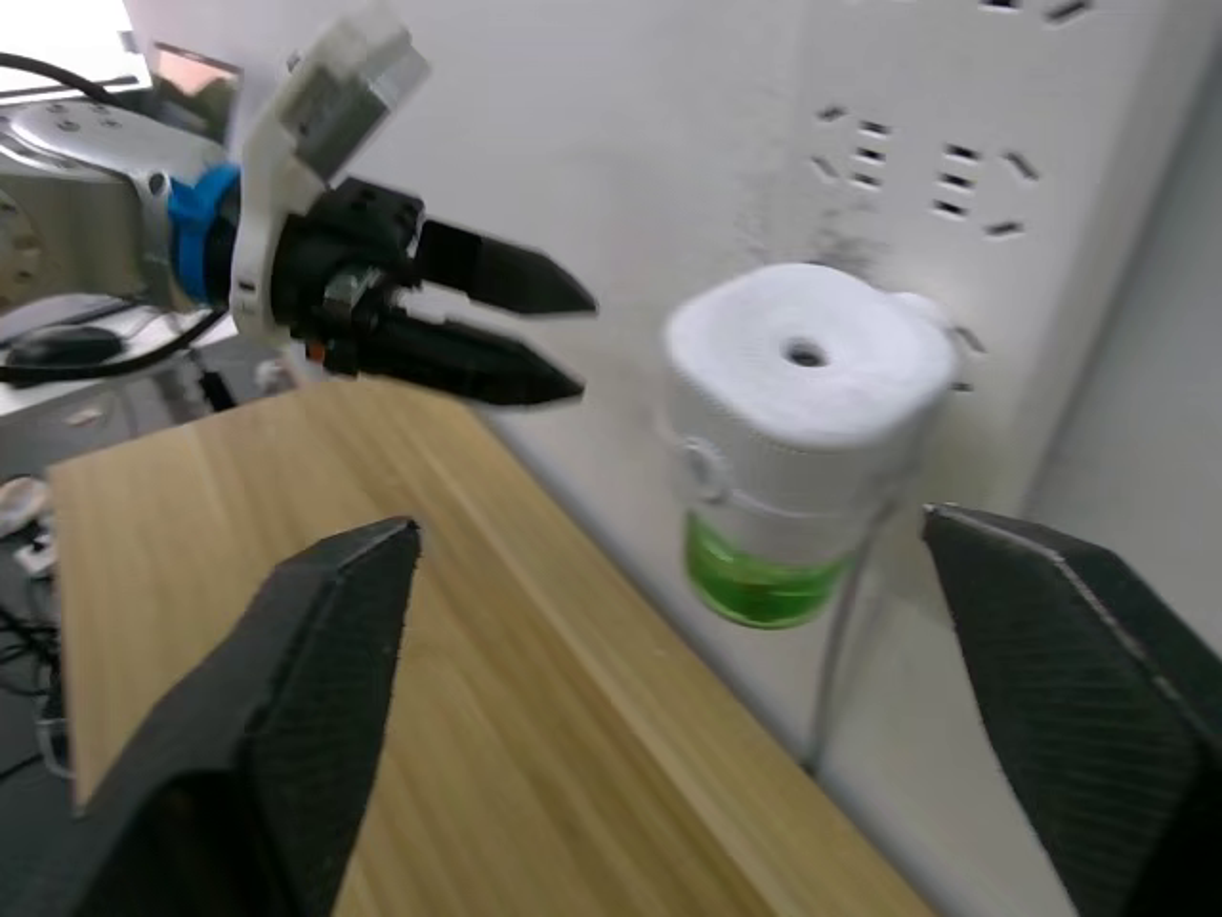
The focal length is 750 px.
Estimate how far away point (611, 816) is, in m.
0.33
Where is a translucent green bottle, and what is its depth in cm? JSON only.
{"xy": [749, 591], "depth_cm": 19.7}
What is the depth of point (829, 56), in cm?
18.2
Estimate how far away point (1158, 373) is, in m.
0.17
